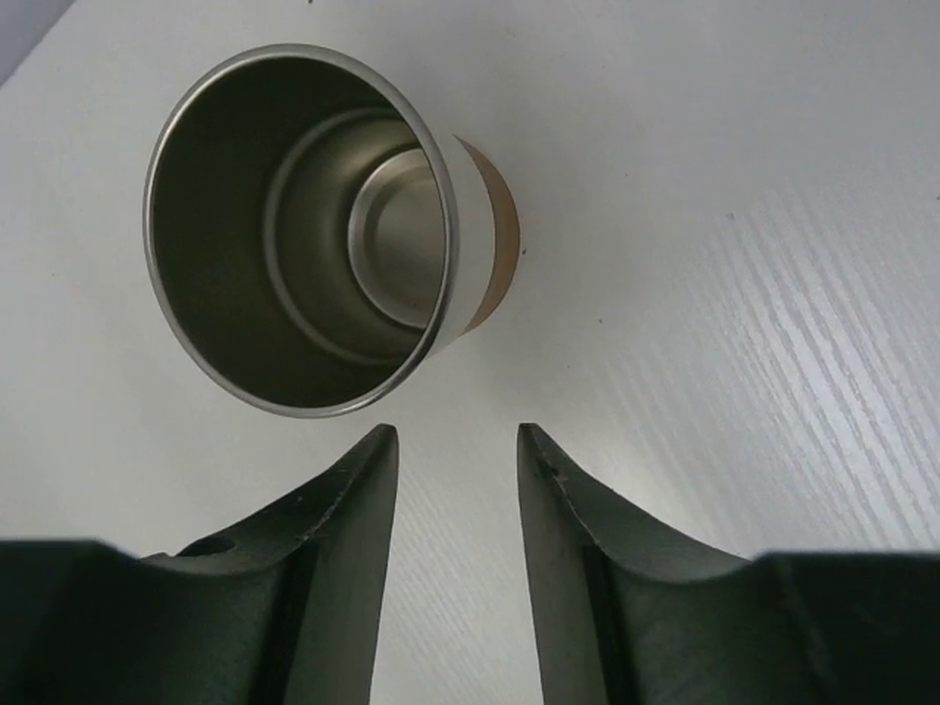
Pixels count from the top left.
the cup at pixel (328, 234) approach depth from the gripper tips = 8.0 cm.
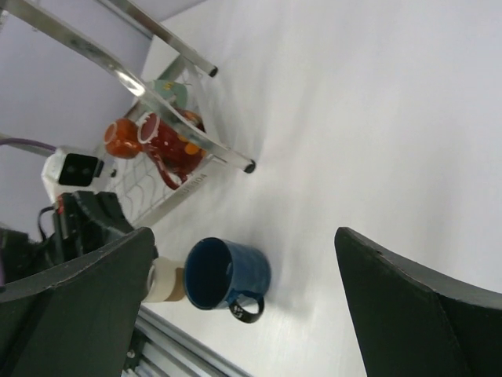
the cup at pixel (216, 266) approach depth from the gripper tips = 12.0 cm.
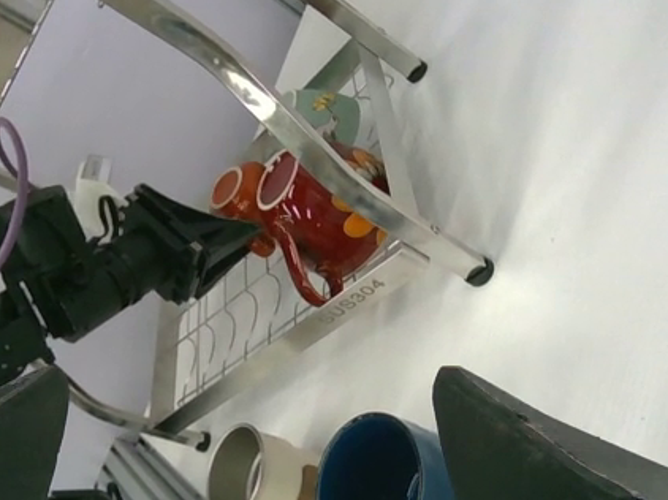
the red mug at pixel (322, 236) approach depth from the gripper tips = 26.5 cm.
